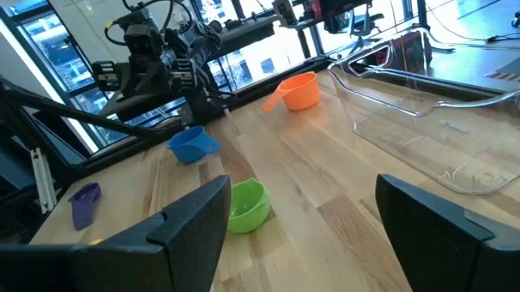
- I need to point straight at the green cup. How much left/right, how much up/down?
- left 0.048 meters / down 0.141 meters
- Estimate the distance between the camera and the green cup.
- 0.360 meters
